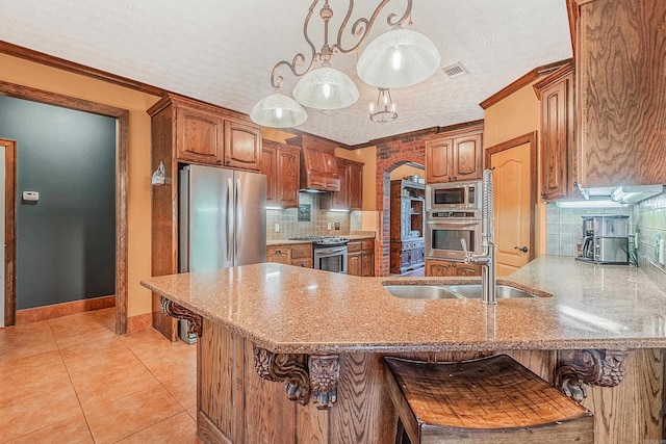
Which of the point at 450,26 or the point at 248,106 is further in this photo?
the point at 248,106

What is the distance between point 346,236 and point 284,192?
1432 mm

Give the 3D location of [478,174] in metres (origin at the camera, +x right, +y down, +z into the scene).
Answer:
(1.77, -0.58, 3.90)

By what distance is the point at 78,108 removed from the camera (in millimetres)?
2957

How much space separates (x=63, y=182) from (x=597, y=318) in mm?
5092

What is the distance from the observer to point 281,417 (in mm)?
1247

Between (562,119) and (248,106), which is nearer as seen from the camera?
(562,119)

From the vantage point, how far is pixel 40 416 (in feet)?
6.36

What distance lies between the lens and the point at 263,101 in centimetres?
179

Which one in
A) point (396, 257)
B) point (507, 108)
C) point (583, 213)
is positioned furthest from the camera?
point (396, 257)

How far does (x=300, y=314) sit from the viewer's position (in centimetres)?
108

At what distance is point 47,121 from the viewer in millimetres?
3734

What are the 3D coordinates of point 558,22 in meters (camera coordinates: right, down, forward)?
(1.52, -1.35, 2.16)

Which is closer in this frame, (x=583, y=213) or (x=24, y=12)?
(x=24, y=12)

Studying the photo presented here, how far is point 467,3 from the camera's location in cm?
199

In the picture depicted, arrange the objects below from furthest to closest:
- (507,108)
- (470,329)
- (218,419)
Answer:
(507,108), (218,419), (470,329)

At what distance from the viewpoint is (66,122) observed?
12.7 feet

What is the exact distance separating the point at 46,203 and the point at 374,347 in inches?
180

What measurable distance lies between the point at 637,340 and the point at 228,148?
3.47 metres

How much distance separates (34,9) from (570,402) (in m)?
3.33

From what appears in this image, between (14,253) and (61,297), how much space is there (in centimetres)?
74

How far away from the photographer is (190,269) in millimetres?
3057

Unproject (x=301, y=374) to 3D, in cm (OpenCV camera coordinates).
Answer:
(-10, 50, 105)
